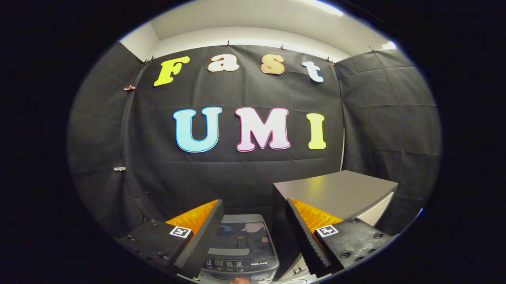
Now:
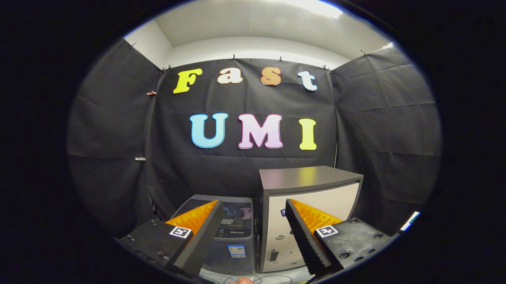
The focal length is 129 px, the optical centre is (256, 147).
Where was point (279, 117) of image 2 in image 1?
[285, 111]
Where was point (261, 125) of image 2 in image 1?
[264, 121]
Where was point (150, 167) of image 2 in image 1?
[132, 177]
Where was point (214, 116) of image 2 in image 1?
[204, 111]
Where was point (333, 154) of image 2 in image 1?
[340, 152]
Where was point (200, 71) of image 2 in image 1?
[187, 59]
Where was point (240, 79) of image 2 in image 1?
[236, 67]
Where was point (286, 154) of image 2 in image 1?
[294, 155]
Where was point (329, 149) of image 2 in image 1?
[337, 147]
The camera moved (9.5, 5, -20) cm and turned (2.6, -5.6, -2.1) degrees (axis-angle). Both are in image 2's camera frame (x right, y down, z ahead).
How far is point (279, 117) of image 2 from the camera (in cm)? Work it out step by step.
Same point in image 1: (285, 111)
Lens distortion: too large to triangulate
Depth by eye: about 102.7 cm
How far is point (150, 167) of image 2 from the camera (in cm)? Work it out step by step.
Same point in image 1: (132, 177)
Lens distortion: too large to triangulate
Depth by eye: about 86.9 cm
